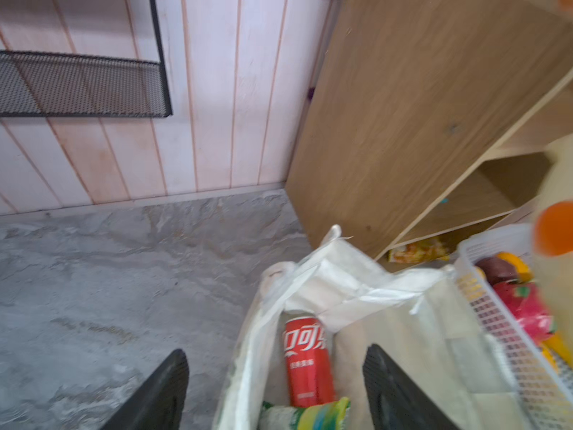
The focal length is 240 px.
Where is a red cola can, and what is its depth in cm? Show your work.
Position in the image: (307, 368)
Edges: (286, 365), (329, 358)
Apparent size = √((329 - 286)² + (365 - 358)²) = 44 px
Real size ≈ 6.3 cm
Depth = focal length × real size / apparent size = 240 × 6.3 / 44 = 34.4 cm
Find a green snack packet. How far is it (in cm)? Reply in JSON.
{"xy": [310, 415], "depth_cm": 27.5}
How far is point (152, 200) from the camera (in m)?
0.503
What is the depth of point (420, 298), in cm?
23.5
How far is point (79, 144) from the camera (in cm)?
39.7
